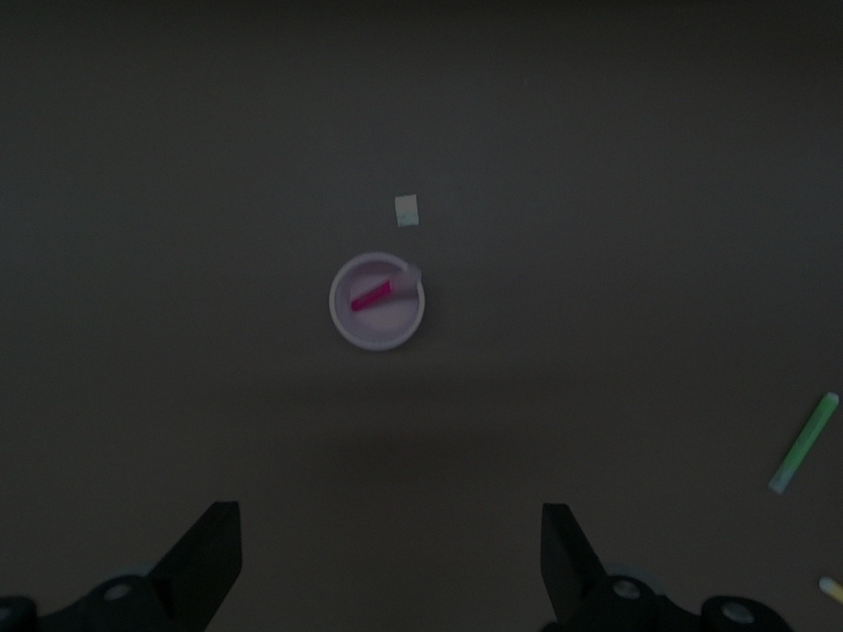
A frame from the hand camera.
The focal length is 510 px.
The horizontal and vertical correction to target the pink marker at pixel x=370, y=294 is 0.05 m to the left and 0.06 m up.
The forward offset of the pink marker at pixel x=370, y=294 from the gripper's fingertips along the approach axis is 0.38 m.
